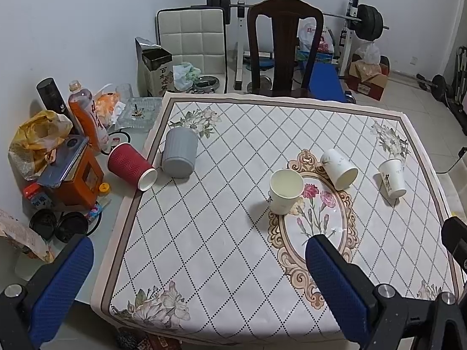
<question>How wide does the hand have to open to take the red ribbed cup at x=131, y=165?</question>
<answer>7.7 cm</answer>
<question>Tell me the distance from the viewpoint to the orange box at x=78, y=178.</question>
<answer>55.6 cm</answer>
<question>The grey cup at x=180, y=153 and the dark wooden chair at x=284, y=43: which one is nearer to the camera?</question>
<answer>the grey cup</answer>
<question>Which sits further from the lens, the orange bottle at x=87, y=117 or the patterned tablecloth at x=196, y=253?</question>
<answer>the orange bottle</answer>
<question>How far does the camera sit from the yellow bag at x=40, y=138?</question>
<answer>57.1 cm</answer>
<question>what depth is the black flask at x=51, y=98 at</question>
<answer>58.9 cm</answer>
